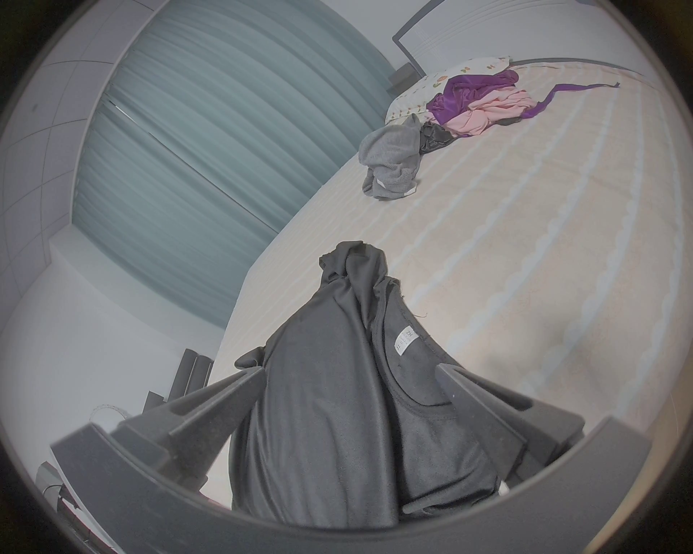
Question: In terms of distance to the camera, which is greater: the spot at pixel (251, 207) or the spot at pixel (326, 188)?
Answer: The spot at pixel (251, 207)

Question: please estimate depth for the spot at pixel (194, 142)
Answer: About 1018 millimeters

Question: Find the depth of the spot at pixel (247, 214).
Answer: About 1478 millimeters

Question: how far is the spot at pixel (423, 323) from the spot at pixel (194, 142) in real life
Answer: About 1895 millimeters

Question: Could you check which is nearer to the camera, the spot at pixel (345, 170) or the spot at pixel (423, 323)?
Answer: The spot at pixel (423, 323)

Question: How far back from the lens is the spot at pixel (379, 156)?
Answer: About 376 millimeters

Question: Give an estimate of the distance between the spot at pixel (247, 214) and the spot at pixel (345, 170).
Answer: About 1009 millimeters

